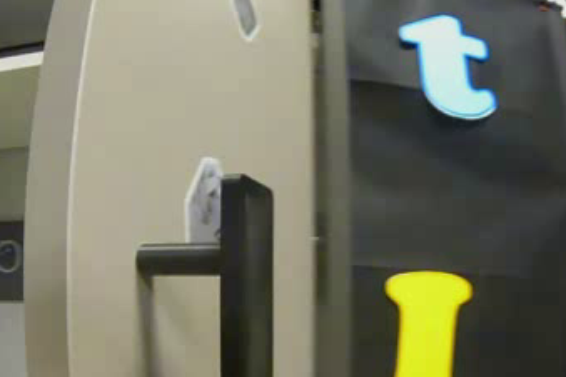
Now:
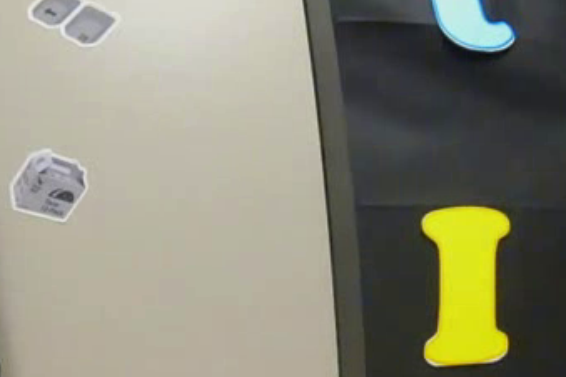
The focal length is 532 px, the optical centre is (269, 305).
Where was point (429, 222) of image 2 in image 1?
[394, 285]
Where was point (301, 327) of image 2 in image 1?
moved
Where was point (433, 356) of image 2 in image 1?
out of view
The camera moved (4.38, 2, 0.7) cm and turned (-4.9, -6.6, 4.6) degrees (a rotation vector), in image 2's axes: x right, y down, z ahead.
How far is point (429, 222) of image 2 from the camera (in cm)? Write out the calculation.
Match in image 1: (394, 285)
Lens distortion: too large to triangulate
Depth by eye ≈ 96.1 cm
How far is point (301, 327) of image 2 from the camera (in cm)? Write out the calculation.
Match in image 1: it moved, so can't triangulate
Depth by eye ≈ 29.9 cm
